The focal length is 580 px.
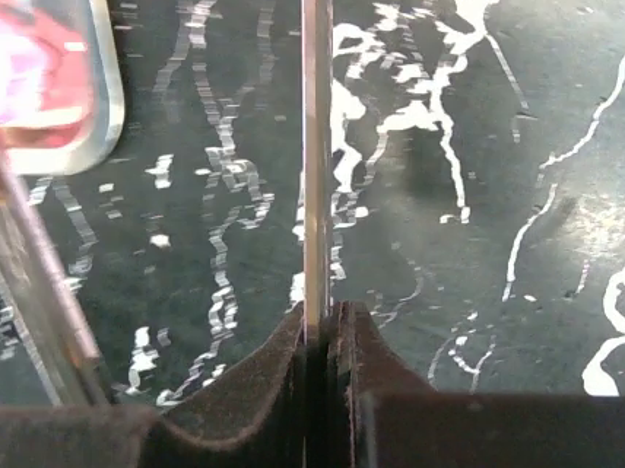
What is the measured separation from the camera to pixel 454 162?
224 millimetres

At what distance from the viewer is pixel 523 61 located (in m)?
0.20

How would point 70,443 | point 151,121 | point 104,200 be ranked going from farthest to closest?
point 104,200 → point 151,121 → point 70,443

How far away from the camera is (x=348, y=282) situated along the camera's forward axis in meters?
0.26

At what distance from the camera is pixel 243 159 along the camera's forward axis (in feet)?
0.82

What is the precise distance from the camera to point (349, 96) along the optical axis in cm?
22.6

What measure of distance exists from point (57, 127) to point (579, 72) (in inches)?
8.63

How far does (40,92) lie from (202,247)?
0.10 m

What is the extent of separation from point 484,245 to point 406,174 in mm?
44

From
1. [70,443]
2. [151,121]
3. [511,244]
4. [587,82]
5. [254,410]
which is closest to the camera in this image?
[70,443]

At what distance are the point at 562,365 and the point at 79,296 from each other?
0.24m

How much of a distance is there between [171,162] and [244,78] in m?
0.05

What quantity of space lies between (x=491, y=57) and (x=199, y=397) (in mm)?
171

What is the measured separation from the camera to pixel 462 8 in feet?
0.67

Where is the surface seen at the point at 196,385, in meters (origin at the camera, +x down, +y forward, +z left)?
(0.079, 0.304, 0.060)

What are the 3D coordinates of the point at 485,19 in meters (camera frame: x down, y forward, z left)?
(-0.077, 0.202, -0.062)

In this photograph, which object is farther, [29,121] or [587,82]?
[29,121]

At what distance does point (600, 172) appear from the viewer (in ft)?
0.69

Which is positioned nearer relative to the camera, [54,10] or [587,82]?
[587,82]

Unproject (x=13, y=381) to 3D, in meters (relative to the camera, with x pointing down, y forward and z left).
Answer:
(0.086, 0.345, 0.174)

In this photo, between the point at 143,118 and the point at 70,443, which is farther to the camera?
the point at 143,118

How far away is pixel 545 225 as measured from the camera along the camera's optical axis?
0.22 metres

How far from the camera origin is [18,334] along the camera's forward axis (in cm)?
32.7
